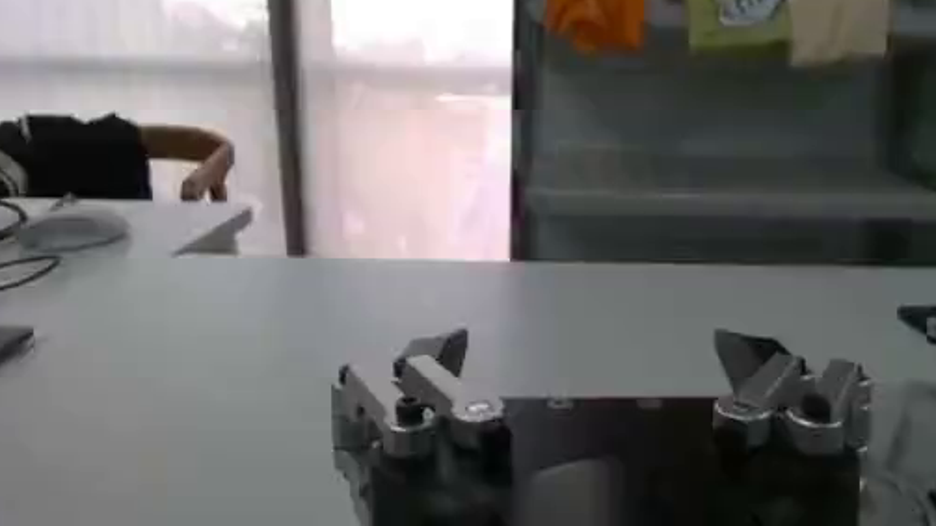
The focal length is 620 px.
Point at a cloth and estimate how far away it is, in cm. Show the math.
Position in the image: (842, 6)
Endpoints: (791, 22), (890, 22)
Span in the image = 890 - 791 = 99 px
Real span ≈ 19.2 cm
Distance from the camera = focal length * real span / span in the image = 620 * 19.2 / 99 = 120.2 cm
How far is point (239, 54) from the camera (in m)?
1.78
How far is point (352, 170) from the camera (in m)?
1.83
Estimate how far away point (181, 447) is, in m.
0.36
